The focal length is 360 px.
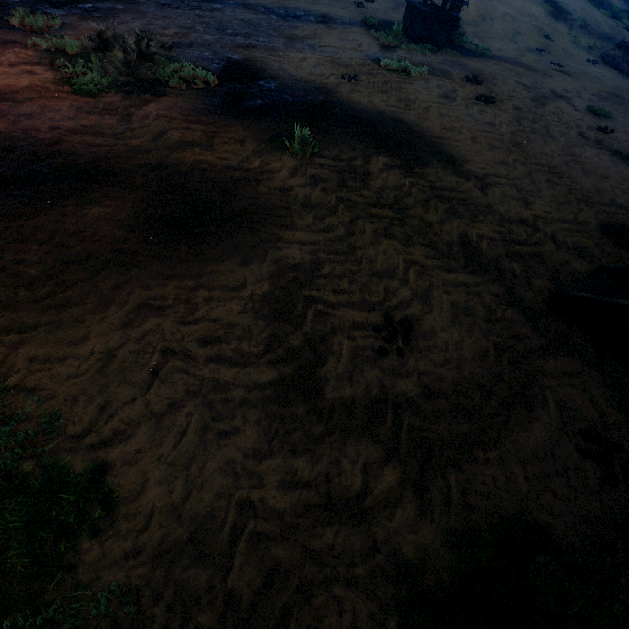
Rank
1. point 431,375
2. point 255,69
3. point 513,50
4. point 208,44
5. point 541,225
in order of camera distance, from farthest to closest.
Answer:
1. point 513,50
2. point 208,44
3. point 255,69
4. point 541,225
5. point 431,375

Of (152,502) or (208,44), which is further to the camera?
(208,44)

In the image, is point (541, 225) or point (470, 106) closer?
point (541, 225)

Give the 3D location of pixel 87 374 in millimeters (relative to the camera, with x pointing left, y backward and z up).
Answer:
(1748, -2844, -466)

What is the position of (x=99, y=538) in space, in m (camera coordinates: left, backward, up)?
(1.28, -2.16, -1.34)

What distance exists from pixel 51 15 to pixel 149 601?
10.8m

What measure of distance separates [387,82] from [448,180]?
4334 mm

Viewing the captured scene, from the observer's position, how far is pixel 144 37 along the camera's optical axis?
6.72m

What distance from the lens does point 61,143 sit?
491 centimetres

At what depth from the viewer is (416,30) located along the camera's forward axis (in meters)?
12.1

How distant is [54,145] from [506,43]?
1763 centimetres

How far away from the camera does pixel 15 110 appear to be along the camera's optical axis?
206 inches

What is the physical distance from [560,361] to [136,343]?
4059mm

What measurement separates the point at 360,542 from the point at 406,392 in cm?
125

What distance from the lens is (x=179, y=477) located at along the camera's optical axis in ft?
7.90

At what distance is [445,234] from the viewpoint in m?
4.80

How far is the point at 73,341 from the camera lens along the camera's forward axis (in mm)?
3024

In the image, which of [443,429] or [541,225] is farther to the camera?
[541,225]

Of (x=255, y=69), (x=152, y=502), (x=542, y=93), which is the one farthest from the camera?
(x=542, y=93)

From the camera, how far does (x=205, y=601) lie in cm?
200

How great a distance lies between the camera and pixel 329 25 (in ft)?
37.9

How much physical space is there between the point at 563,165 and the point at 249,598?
870 cm

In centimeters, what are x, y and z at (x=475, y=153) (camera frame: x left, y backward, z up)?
(-305, -678, 302)
